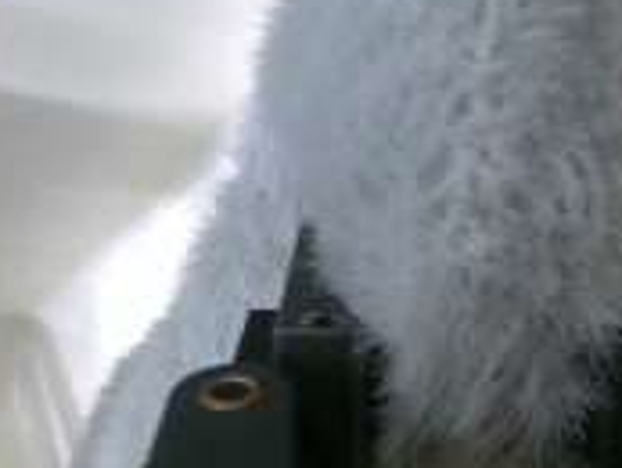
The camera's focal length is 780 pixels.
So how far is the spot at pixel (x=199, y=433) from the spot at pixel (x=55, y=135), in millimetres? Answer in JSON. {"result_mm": 193}
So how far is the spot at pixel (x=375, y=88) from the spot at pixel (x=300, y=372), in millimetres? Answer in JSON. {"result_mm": 29}
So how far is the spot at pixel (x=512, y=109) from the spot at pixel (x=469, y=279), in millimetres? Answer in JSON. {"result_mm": 16}
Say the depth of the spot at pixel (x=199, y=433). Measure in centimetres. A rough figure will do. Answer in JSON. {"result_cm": 7}
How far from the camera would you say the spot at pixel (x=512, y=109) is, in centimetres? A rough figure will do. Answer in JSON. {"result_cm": 7}
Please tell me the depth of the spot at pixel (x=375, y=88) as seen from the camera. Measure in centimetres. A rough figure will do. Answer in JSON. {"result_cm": 8}
